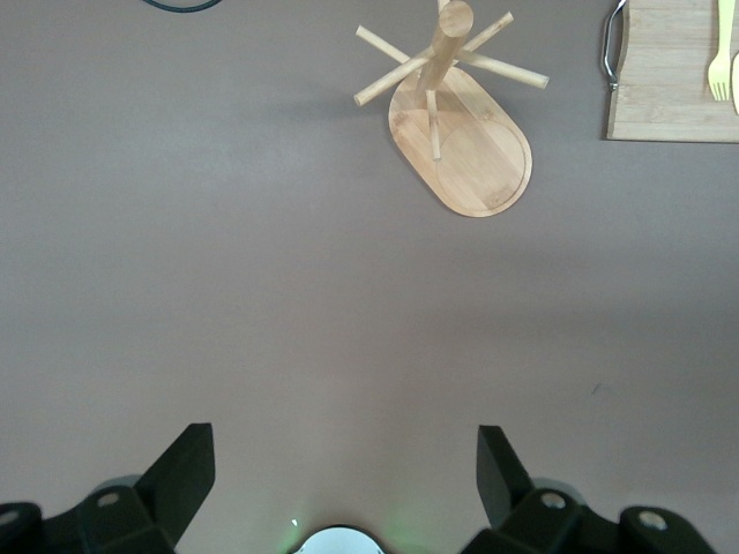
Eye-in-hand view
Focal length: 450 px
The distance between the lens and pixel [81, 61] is 596 mm.
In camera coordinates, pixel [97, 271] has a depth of 650 mm.
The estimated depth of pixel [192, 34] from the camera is 587 mm.
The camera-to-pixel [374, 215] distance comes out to 626 mm.
